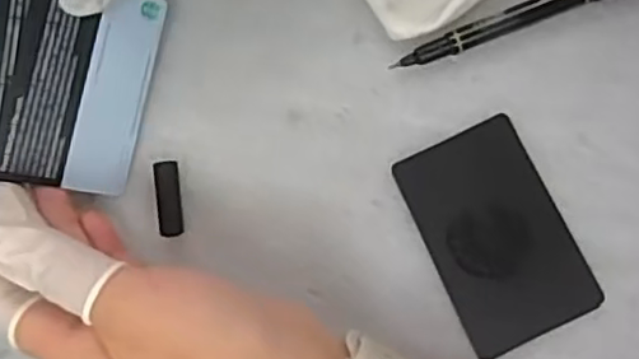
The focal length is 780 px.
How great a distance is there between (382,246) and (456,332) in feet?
0.15

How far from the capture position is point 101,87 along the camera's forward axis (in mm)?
323

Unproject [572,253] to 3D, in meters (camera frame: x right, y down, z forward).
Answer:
(0.103, 0.030, 0.313)

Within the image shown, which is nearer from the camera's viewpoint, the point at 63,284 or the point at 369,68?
the point at 63,284

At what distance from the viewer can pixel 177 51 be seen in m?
0.33

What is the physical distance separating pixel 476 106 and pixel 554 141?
0.04 meters

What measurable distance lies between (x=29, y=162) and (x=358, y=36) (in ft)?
0.47

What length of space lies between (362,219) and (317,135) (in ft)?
0.13

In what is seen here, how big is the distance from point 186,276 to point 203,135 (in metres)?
0.09

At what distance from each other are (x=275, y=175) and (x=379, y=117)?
1.97 inches

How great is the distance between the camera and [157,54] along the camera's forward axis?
333 millimetres

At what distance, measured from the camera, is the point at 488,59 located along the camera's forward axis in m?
0.32

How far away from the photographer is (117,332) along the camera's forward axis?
245mm

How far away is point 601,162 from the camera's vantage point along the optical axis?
0.32 meters

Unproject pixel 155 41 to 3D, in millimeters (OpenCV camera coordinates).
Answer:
(-69, -59, 332)

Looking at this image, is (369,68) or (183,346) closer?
(183,346)

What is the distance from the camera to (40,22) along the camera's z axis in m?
0.31

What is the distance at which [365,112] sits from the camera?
12.93 inches

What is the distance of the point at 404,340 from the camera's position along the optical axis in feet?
1.04

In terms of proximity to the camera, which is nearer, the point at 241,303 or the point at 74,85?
the point at 241,303

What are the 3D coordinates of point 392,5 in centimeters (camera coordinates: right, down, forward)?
(3.1, -7.3, 31.9)
